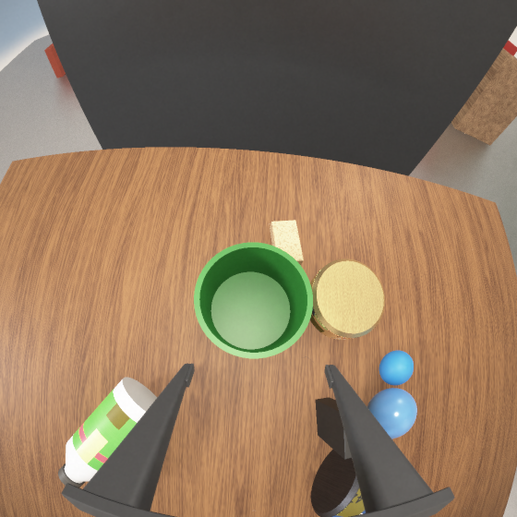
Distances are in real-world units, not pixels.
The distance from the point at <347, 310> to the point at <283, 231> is 112 mm.
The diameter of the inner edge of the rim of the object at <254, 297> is 91 mm.
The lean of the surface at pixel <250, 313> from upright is 90°.
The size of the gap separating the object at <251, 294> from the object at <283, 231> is 9 mm.
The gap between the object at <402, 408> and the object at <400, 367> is 3 mm.
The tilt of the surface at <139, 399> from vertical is 1°.
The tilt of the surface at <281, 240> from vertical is 90°.
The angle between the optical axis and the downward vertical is 21°.
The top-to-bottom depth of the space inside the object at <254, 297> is 59 mm.
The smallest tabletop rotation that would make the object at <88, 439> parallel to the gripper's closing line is 51°.
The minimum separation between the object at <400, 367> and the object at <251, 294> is 107 mm.
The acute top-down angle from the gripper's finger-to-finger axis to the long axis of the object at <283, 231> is 83°.
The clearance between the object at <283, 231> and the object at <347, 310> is 21 mm.
